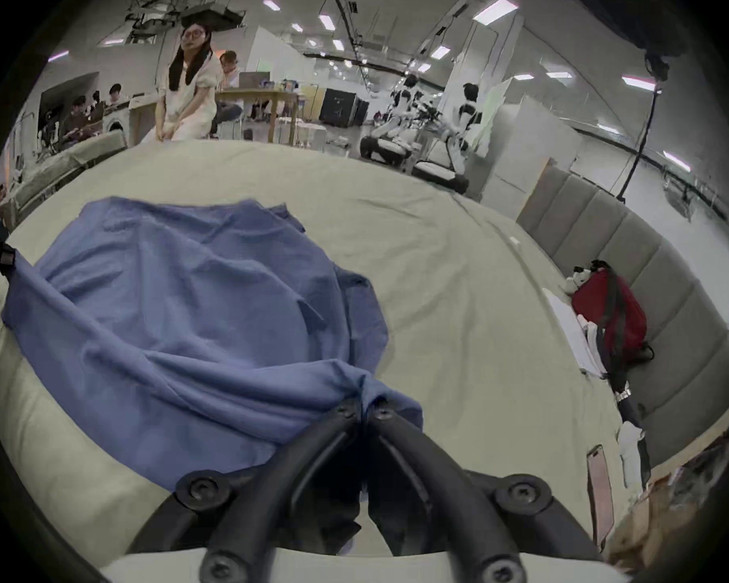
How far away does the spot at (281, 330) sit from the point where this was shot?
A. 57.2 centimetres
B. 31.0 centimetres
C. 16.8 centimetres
C.
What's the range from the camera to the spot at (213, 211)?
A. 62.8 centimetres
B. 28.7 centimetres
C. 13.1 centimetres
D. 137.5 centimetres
B.
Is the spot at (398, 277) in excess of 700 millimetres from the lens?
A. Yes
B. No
B.
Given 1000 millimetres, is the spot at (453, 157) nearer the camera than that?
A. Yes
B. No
B.
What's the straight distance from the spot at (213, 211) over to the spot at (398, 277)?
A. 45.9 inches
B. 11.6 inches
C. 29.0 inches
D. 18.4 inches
B.
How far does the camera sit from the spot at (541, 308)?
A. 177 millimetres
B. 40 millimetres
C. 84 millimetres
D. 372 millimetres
D.
